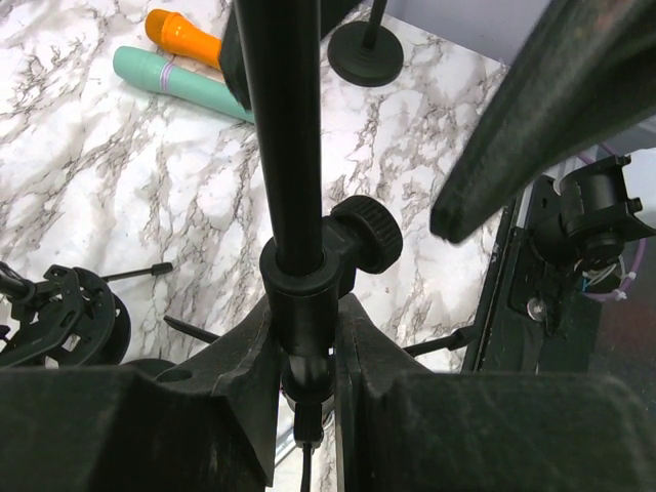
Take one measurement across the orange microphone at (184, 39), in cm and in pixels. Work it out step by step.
Actual span ≈ 4.0 cm
Opposite edges: (177, 54), (192, 25)
Apparent span = √((192 - 177)² + (54 - 25)²) = 33 px
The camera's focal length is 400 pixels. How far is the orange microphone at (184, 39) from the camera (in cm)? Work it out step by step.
Depth = focal length · actual span / apparent span = 400 · 4.0 / 33 = 48.5 cm
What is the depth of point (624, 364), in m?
0.47
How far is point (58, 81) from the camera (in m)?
0.50
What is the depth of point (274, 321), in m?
0.11
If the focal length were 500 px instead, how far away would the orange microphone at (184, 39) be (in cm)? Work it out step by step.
Depth = focal length · actual span / apparent span = 500 · 4.0 / 33 = 60.6 cm
